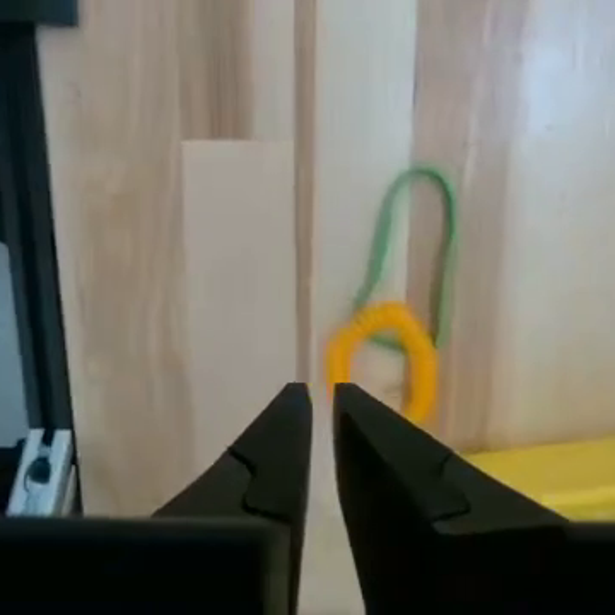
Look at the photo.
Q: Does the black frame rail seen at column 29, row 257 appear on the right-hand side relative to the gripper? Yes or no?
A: No.
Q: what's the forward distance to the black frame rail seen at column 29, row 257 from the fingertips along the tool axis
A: Approx. 5.0in.
